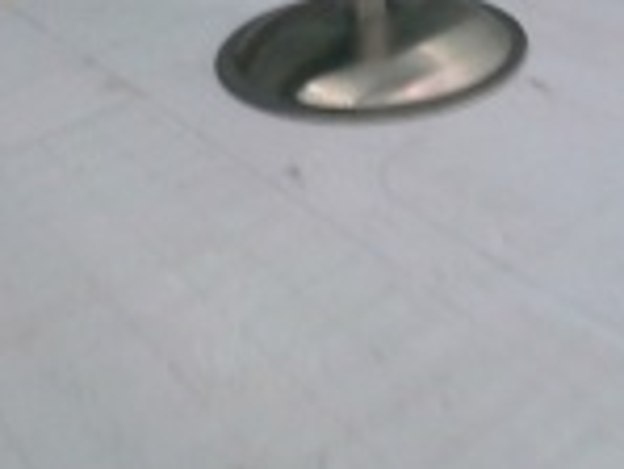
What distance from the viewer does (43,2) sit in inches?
21.00

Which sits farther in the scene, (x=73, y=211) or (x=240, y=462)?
(x=73, y=211)

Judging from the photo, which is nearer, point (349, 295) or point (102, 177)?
point (349, 295)

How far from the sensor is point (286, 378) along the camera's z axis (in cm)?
25.9

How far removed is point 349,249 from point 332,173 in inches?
1.89

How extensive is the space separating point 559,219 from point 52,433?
0.575 ft

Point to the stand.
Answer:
(370, 52)

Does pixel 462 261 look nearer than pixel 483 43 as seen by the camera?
Yes

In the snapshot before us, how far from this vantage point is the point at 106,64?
44.8 cm

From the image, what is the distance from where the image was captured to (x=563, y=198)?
31.9cm

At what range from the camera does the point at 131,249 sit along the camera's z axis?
0.317 m

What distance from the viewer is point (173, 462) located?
23.8 cm

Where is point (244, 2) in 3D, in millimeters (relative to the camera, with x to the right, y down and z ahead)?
(-38, -131, 503)

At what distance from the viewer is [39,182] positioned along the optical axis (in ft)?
1.182

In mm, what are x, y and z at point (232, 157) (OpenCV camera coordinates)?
(-32, -31, 362)

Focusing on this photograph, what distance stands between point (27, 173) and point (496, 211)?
0.611 ft

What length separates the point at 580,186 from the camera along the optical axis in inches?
12.79

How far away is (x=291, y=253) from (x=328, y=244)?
0.013 metres
